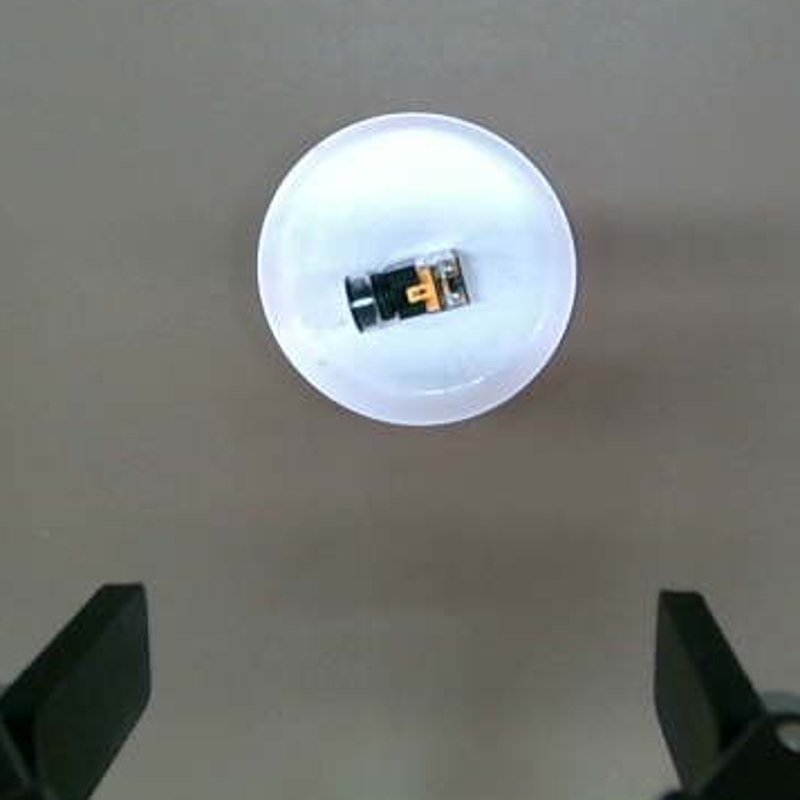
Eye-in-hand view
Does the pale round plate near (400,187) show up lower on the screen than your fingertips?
No.
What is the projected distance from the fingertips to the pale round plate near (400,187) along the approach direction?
That'd be 356 mm.
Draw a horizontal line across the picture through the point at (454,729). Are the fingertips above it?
Yes.
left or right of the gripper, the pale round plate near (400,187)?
Pretty sure it's left.
